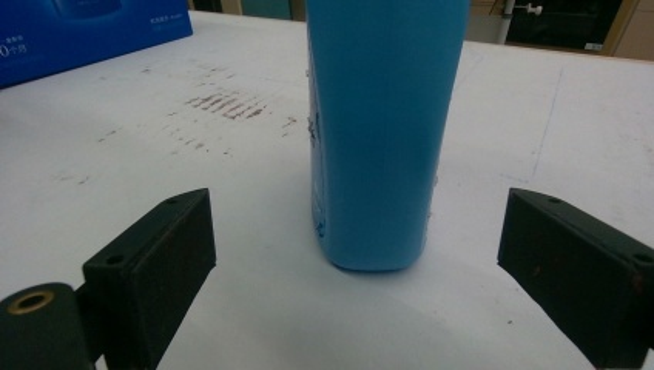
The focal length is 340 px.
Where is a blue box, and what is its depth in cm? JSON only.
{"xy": [62, 34], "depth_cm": 35.1}
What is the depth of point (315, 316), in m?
0.121
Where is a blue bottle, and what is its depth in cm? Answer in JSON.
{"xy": [384, 42], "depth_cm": 8.4}
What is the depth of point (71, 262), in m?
0.146
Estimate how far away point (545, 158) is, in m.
0.196
